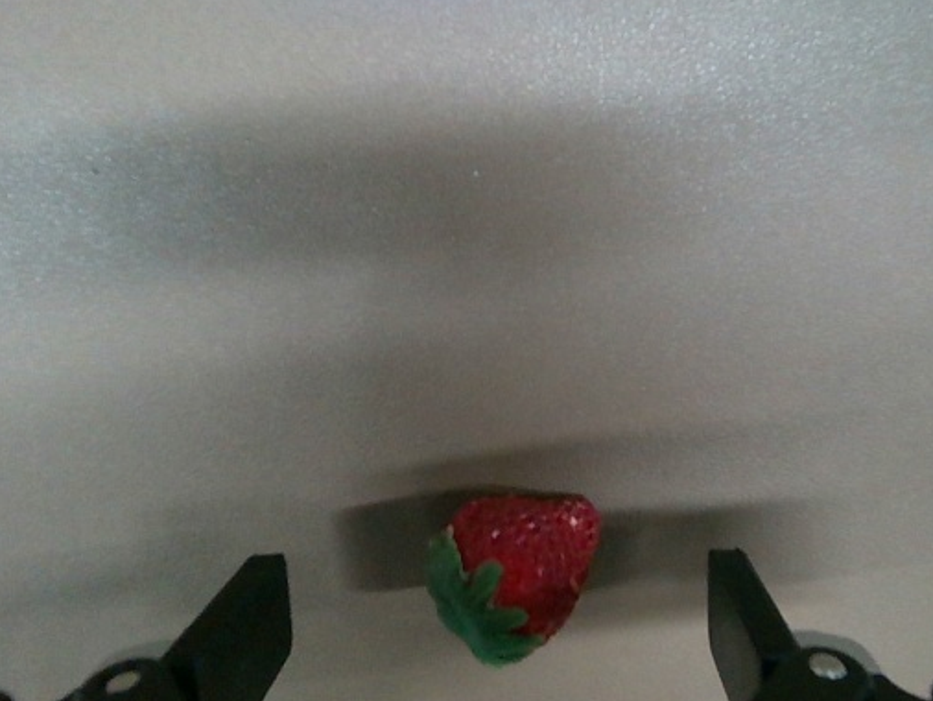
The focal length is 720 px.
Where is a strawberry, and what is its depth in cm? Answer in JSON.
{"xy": [511, 559], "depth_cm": 14.2}
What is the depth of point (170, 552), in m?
0.158
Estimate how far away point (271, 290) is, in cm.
14.4
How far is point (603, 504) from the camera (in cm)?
15.7
